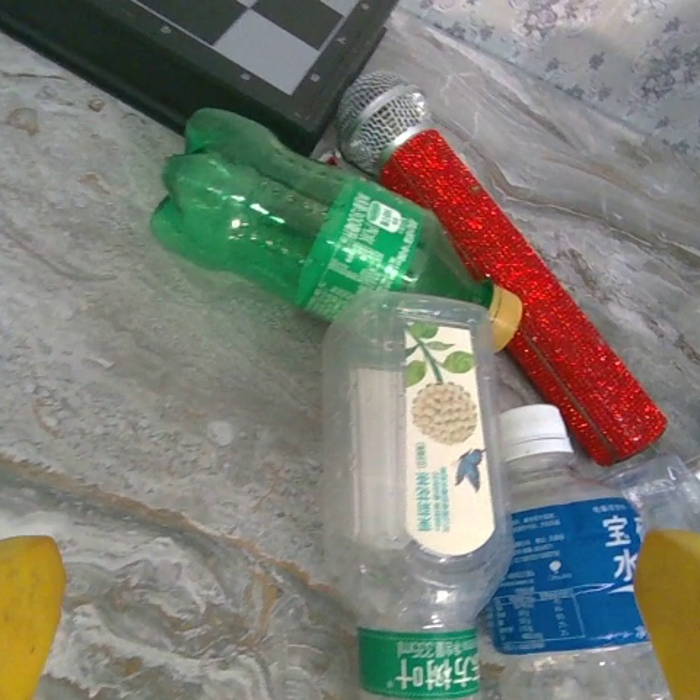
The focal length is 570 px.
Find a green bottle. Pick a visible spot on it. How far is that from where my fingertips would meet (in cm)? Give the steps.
Where the fingertips would meet: at (346, 566), depth ≈ 9.3 cm
Green bottle: at (312, 232), depth ≈ 21.6 cm
Forward = object depth − fingertip depth = 21.6 − 9.3 = 12.3 cm
Right of the fingertips ≈ -1.1 cm
Down from the fingertips ≈ -8.0 cm
Distance = √(forward² + right² + down²) = √(12.3² + (-1.1)² + (-8.0)²) = 14.7 cm
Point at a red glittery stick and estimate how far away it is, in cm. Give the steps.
Position in the image: (559, 349)
Opposite edges: (402, 146), (640, 451)
Size in the image = √((640 − 402)² + (451 − 146)²) = 387 px
True size ≈ 18.3 cm
Distance from the camera = focal length × true size ÷ size in the image = 570 × 18.3 ÷ 387 = 27.0 cm
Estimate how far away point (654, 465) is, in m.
0.24
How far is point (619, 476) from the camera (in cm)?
24.1
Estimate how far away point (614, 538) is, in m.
0.19
